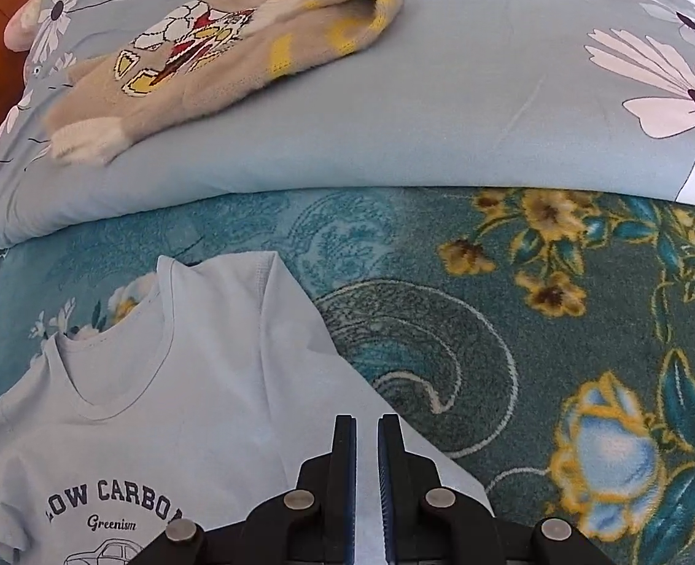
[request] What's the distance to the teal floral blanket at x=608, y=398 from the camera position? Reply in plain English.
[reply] Seen from the camera, the teal floral blanket at x=608, y=398 lies at a depth of 15.8 cm.
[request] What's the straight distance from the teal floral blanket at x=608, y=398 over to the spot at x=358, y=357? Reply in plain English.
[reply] The estimated distance from the spot at x=358, y=357 to the teal floral blanket at x=608, y=398 is 14.2 cm.
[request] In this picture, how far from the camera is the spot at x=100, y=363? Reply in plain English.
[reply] The distance from the camera to the spot at x=100, y=363 is 25.0 cm.
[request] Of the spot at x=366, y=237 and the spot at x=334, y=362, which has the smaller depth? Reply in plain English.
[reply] Of the spot at x=366, y=237 and the spot at x=334, y=362, the lower depth value goes to the spot at x=334, y=362.
